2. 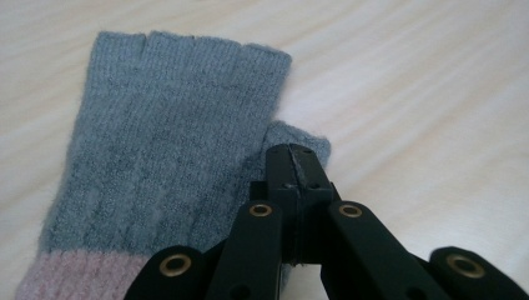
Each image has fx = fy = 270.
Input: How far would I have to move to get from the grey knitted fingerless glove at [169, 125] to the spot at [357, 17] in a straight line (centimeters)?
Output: 11.9
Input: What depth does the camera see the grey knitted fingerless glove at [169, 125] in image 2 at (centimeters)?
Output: 10.4
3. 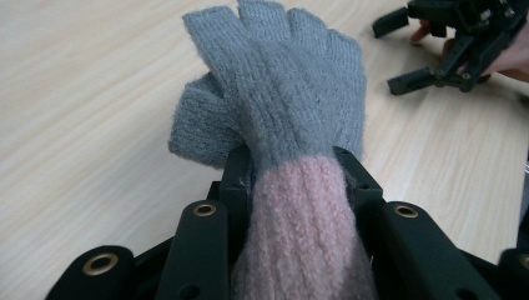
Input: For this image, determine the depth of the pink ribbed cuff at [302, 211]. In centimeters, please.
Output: 7.2
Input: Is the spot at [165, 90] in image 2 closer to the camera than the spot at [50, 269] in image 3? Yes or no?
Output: Yes
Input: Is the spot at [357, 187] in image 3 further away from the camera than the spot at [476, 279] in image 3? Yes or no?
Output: Yes
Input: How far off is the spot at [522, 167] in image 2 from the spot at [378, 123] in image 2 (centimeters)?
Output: 6.9
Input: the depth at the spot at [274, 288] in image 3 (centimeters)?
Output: 6.3
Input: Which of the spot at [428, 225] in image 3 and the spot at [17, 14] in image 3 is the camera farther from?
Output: spot at [17, 14] in image 3
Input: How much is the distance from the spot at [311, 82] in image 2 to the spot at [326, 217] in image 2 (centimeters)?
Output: 8.0
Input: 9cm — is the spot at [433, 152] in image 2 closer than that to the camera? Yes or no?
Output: No
